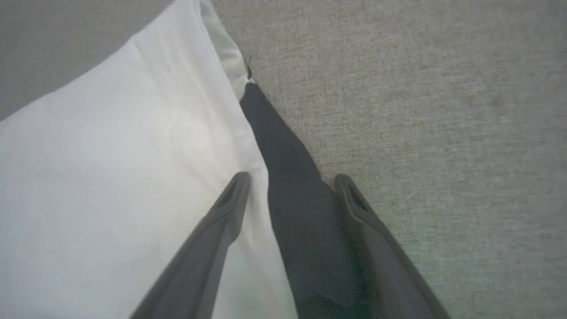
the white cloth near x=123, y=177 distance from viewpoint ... 14cm
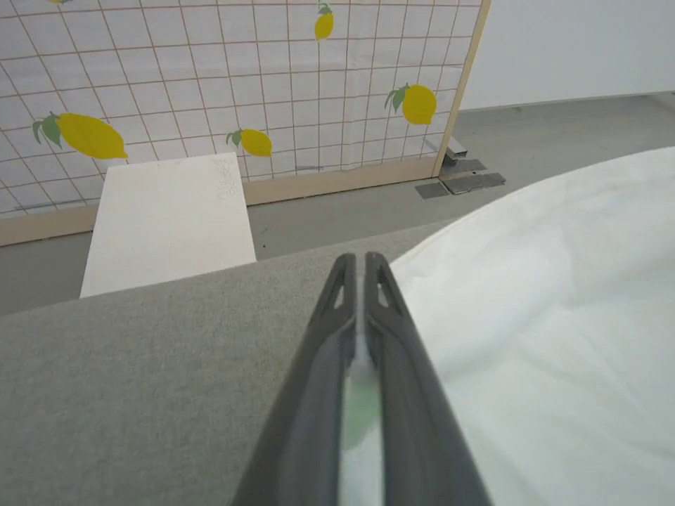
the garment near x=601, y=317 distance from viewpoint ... 19cm
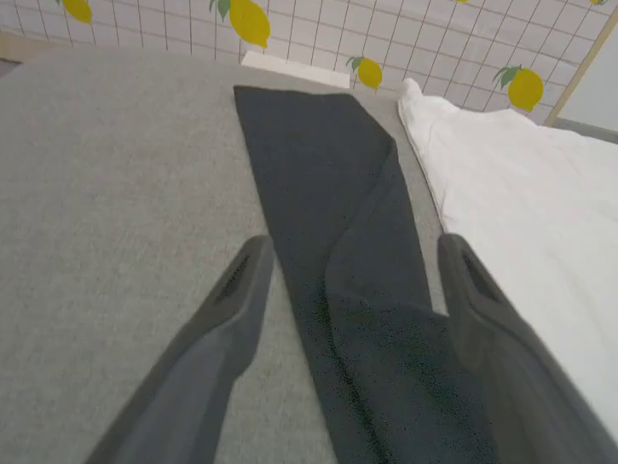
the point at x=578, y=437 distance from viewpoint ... 7cm
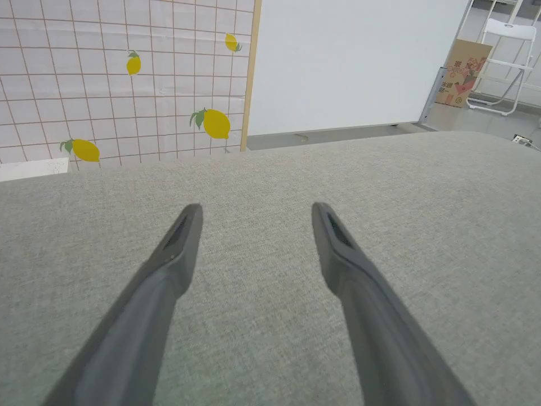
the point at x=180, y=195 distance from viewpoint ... 21cm
